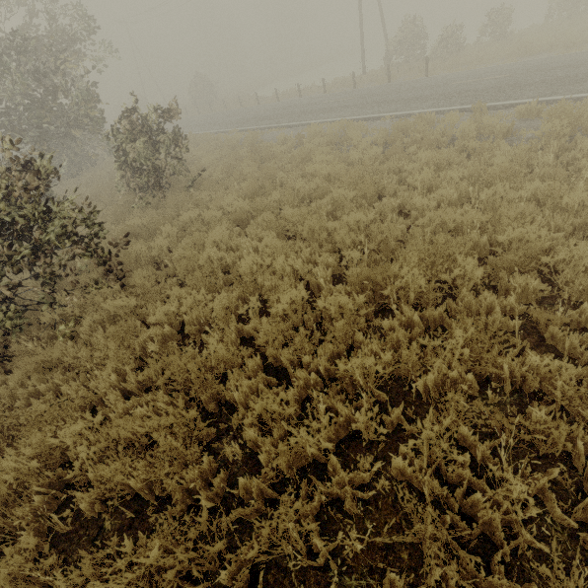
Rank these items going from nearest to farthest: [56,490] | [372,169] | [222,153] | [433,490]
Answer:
[433,490] → [56,490] → [372,169] → [222,153]

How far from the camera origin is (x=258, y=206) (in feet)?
26.3

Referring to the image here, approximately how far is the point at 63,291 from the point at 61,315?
0.48 meters

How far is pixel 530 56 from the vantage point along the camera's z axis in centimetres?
1598

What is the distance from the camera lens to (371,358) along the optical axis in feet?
11.0

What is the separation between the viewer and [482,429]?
116 inches

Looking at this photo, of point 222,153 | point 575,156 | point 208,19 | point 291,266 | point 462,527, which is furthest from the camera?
point 208,19

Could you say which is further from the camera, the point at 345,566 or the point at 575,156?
the point at 575,156

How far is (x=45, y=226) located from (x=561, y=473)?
7.88m

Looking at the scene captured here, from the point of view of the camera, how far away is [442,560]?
2.25 metres

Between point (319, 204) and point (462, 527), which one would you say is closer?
point (462, 527)

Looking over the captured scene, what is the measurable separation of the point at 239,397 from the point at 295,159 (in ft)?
29.6

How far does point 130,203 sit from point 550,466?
1333 cm

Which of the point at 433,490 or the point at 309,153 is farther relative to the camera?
the point at 309,153

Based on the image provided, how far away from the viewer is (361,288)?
4924 mm

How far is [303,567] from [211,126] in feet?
84.8

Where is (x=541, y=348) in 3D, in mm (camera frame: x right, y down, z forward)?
(2863, 636, 3649)

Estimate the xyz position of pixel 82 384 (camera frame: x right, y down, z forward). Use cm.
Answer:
(-325, 139, 483)

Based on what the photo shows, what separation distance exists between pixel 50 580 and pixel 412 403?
12.3ft

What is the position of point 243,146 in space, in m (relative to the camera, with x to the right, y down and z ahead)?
(-2.33, -6.75, 14.58)
